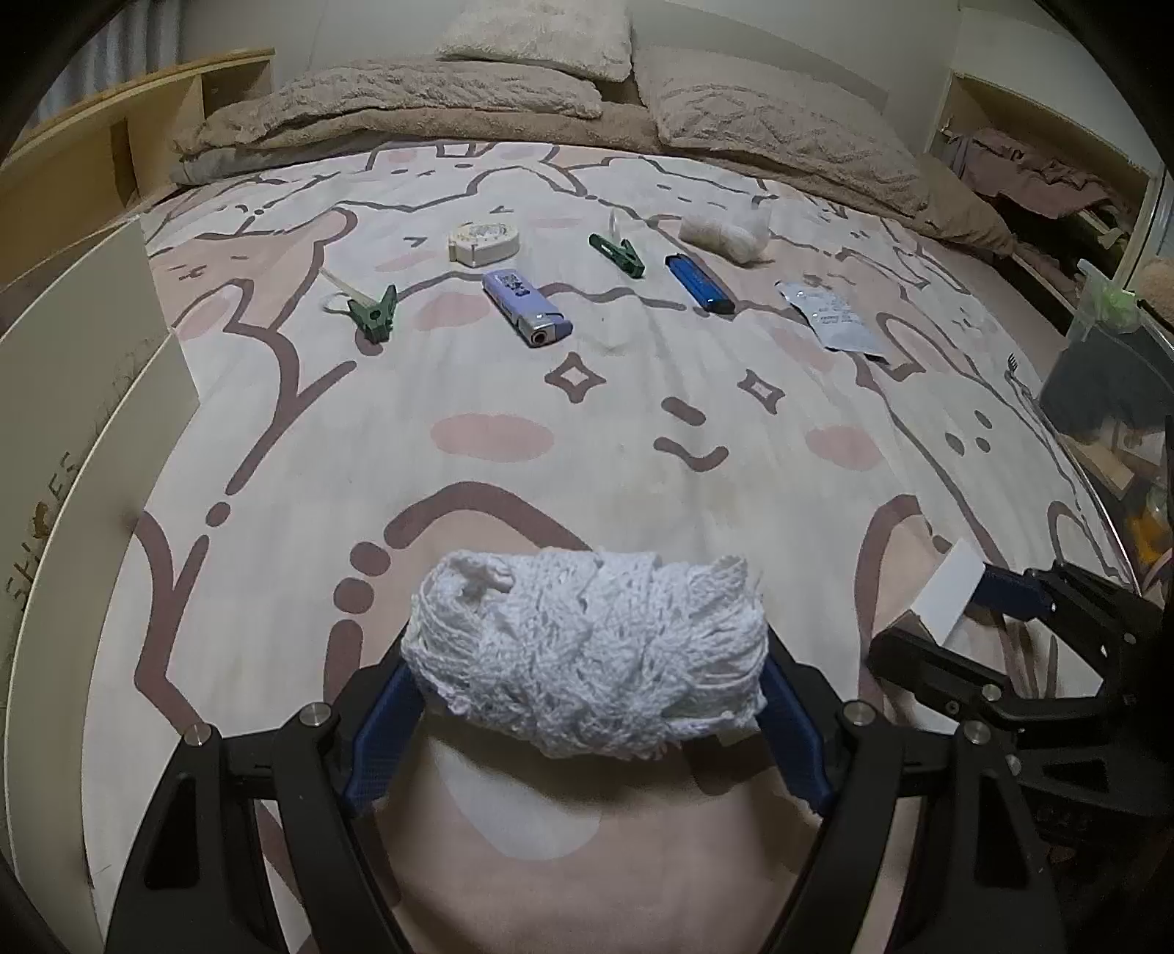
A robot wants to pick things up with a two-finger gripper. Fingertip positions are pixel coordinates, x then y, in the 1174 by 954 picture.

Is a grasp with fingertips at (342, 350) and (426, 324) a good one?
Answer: No

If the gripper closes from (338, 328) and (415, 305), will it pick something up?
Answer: Yes

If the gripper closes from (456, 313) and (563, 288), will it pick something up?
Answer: Yes

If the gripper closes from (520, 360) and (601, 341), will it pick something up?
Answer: No

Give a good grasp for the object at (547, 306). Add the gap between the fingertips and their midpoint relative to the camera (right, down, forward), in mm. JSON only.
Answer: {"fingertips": [[483, 316], [554, 300]], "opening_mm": 45, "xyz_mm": [-35, -111, 235]}

